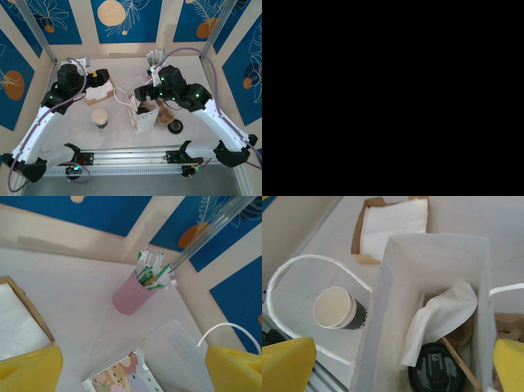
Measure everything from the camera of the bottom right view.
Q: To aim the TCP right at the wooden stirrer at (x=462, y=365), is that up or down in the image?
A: Down.
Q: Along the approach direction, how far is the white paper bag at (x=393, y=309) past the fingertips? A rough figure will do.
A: Approximately 13 cm.
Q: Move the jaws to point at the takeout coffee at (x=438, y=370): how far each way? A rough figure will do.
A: 5 cm to the right, then 16 cm down.
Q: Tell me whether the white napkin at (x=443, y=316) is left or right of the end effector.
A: Right.
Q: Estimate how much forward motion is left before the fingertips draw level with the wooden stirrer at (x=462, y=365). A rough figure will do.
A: Approximately 9 cm.
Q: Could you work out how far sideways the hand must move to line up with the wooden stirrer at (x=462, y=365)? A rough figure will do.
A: 8 cm to the right.
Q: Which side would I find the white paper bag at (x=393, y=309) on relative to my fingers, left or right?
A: Left.
